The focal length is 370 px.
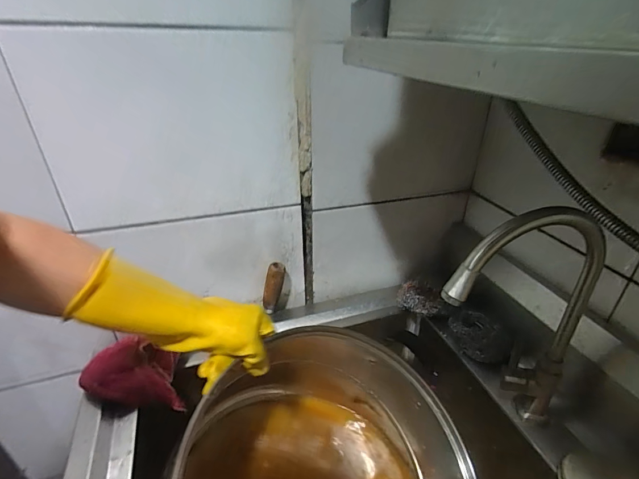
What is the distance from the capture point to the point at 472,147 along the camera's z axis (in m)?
0.55

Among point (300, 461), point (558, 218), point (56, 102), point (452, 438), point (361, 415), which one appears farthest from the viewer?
point (361, 415)

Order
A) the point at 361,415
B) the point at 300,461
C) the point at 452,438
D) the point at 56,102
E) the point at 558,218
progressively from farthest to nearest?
the point at 361,415 > the point at 300,461 > the point at 452,438 > the point at 56,102 > the point at 558,218

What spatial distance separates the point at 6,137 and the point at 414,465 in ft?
2.43

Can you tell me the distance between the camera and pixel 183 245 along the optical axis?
588 mm

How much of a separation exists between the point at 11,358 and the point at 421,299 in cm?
68.0

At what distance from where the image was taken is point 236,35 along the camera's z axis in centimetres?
48.4

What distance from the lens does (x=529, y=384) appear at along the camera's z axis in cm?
47.5

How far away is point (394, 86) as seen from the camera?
0.51 meters

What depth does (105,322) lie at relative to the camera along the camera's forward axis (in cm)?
38.9

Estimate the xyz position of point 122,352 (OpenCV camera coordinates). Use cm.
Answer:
(-28.6, 16.6, 55.6)

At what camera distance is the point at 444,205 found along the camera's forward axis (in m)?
0.73

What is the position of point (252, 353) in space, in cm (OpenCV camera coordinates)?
(-7.7, 13.3, 42.9)

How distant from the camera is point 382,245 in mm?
712

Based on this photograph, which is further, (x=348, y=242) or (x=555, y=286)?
(x=348, y=242)

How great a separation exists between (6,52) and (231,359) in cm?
42.6

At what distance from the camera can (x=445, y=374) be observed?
2.068 feet

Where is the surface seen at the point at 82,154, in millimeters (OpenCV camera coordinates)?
(-311, -111, 512)

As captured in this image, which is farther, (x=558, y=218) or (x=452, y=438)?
(x=452, y=438)

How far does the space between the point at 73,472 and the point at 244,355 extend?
0.845 feet

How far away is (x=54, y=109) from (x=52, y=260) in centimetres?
23.5

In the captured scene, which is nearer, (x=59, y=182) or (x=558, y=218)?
(x=558, y=218)

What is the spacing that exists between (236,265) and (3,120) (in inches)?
13.32
